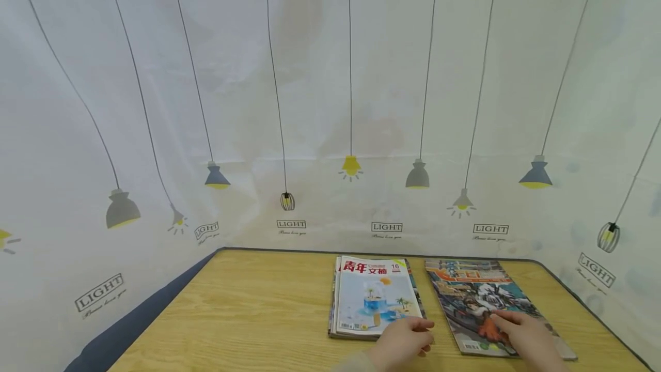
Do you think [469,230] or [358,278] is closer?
[358,278]

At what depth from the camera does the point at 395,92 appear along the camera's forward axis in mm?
655

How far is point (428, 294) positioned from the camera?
0.636 m

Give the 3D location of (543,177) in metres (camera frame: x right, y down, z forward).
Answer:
(0.546, -0.025, 0.662)

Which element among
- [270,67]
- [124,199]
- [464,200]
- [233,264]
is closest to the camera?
[124,199]

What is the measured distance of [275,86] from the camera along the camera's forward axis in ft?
2.157

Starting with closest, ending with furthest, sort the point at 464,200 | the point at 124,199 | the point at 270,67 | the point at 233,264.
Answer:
the point at 124,199, the point at 270,67, the point at 464,200, the point at 233,264

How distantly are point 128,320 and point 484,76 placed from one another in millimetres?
1052

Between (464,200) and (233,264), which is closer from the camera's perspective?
(464,200)

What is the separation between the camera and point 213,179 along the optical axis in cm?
75.4

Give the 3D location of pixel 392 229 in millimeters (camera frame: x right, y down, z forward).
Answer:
(187, 143, 775)

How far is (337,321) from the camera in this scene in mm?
555

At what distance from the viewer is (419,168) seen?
0.715 meters

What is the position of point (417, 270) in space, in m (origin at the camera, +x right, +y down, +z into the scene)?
(0.247, 0.262, 0.728)

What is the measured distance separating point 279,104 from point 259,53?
0.137 meters

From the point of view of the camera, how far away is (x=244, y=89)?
66.5 cm

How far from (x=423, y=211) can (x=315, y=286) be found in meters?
0.382

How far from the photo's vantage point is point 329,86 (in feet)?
2.135

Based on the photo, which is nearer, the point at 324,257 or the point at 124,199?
the point at 124,199

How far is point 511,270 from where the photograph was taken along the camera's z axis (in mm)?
724

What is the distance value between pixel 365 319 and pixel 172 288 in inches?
20.32

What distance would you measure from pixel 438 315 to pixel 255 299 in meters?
0.443

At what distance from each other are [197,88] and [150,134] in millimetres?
178
